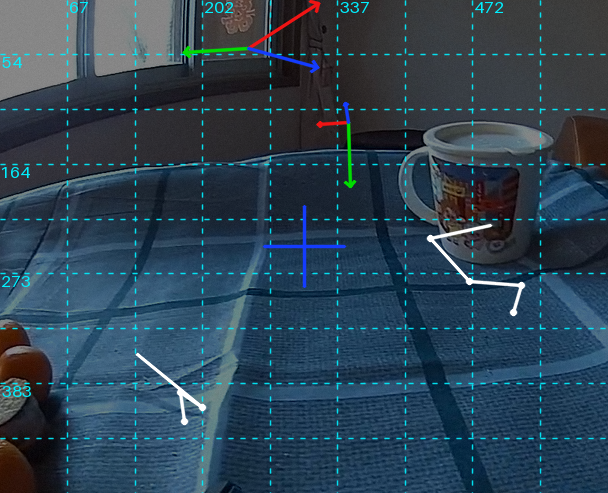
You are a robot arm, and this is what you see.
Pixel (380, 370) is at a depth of 22.0 cm.
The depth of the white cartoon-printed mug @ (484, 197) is 30.9 cm.
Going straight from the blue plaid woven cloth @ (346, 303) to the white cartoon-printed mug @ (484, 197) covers 12.3 cm.
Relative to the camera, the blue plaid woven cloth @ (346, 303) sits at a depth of 29.0 cm.
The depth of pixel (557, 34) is 186.7 cm.
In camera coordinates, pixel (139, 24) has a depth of 159.5 cm.
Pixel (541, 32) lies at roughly 191.0 cm from the camera.
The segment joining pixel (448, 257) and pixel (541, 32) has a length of 214.8 cm.
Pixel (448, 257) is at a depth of 35.0 cm.
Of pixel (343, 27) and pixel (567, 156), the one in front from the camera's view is pixel (567, 156).
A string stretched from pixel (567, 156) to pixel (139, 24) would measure 159.1 cm.
